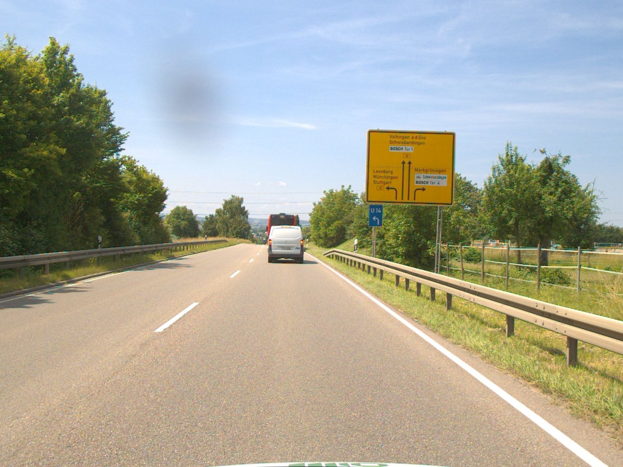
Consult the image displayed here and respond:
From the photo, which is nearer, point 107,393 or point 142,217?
point 107,393

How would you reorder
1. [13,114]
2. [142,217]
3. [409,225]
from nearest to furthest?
[13,114] < [409,225] < [142,217]

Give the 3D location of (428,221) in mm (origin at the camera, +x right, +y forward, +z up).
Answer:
(6609, 35429, 660)

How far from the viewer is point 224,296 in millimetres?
15079

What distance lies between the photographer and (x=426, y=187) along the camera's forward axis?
26.8 metres

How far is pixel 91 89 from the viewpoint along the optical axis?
2750 centimetres

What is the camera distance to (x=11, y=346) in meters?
8.44

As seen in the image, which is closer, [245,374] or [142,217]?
[245,374]

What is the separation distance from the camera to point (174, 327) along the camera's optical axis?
1015 centimetres

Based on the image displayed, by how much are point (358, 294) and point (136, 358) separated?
887cm

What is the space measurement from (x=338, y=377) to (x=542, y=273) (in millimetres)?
19481

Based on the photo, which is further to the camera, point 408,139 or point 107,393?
point 408,139

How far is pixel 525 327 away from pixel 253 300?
615cm

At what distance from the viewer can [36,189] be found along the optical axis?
22.6 metres

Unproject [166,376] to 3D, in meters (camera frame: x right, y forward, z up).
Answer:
(-1.59, 6.90, -1.49)

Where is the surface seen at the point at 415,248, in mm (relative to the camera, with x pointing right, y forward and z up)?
(5988, 36371, -855)

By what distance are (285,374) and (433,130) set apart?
2145 centimetres

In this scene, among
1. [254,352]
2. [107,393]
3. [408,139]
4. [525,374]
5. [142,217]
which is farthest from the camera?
[142,217]

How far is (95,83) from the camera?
29.2m

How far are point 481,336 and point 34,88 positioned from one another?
21.4m

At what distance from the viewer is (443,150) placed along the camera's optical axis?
26847 mm

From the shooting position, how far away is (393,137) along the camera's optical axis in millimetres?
26849

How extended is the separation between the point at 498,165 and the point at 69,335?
2513cm
